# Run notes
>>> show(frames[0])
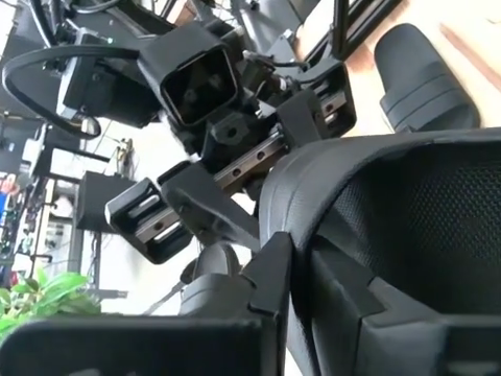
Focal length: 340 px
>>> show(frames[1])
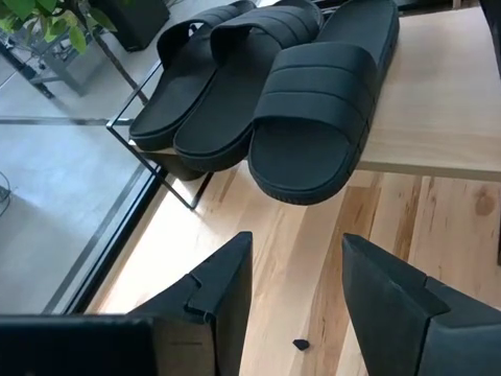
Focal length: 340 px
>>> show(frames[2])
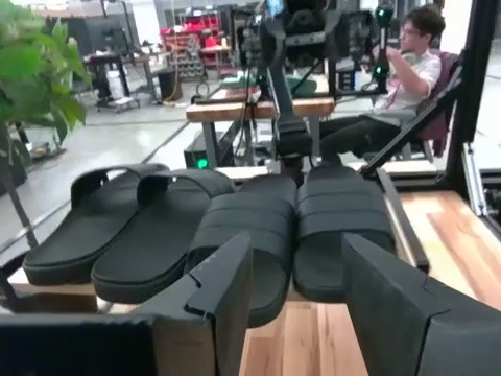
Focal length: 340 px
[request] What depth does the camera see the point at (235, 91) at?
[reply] about 2171 millimeters
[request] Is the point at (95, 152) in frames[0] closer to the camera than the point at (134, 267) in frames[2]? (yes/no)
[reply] no
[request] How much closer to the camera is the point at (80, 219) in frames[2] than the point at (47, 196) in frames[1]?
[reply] 1957 millimeters
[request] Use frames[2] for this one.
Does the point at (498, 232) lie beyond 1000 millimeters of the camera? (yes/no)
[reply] no
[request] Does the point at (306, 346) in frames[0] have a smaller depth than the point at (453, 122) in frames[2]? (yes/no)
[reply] yes
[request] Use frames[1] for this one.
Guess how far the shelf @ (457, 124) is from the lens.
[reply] about 239 millimeters
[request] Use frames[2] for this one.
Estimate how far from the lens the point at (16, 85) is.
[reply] about 322 millimeters
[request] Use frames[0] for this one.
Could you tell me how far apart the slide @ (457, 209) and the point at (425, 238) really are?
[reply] about 17 millimeters
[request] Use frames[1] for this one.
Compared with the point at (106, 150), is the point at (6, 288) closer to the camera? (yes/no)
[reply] yes
